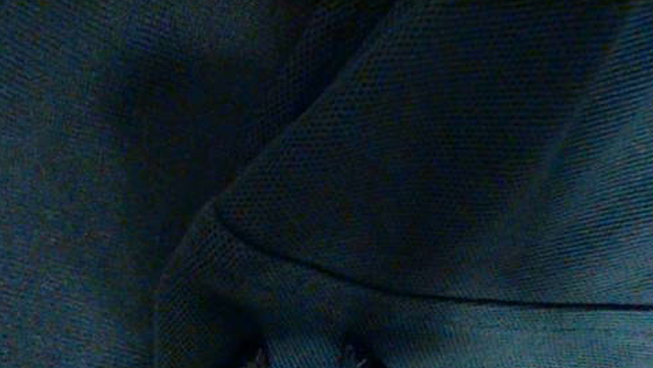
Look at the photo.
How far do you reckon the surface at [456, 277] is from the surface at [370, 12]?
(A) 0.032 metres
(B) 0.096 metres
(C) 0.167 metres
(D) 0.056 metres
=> D
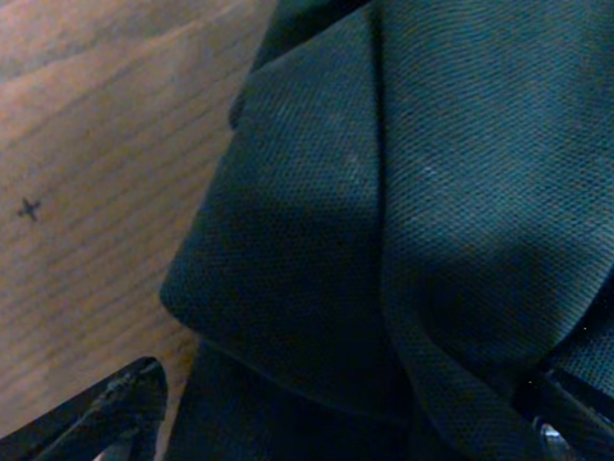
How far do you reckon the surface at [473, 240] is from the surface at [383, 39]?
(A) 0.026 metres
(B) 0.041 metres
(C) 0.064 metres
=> B
